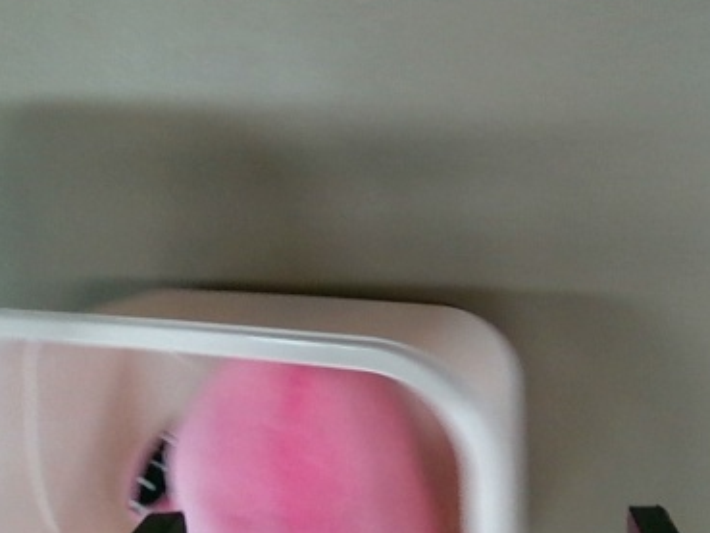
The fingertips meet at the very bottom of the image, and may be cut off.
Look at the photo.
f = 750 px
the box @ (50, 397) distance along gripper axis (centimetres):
29.5
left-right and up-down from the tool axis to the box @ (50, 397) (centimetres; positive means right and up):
[-24.1, -6.6]
